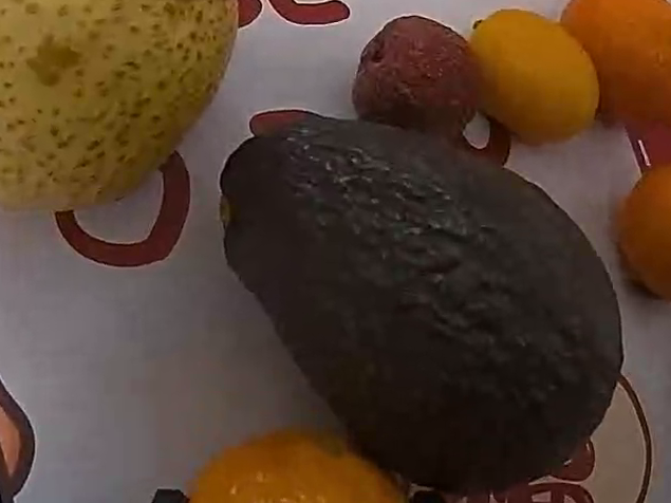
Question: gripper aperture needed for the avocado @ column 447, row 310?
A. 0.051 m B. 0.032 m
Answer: A. 0.051 m

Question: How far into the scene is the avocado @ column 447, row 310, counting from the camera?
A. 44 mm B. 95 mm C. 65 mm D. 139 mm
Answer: B. 95 mm

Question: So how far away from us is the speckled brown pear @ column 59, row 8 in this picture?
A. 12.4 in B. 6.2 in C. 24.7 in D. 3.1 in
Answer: D. 3.1 in

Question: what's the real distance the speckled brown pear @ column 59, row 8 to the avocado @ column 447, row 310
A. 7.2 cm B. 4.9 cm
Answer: A. 7.2 cm

